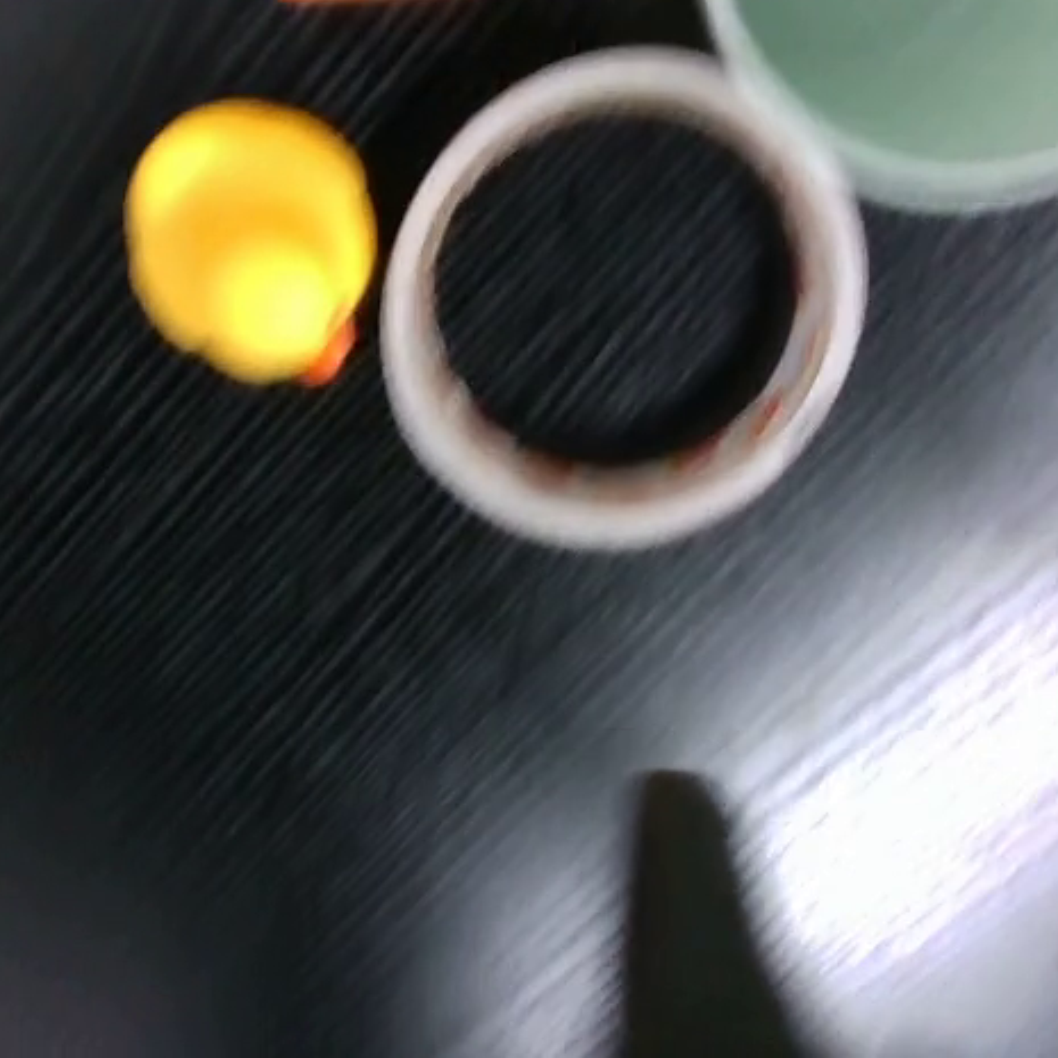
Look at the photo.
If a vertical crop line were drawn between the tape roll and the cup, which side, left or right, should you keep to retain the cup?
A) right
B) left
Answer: A
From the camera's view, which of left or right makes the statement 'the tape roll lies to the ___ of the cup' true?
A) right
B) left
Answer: B
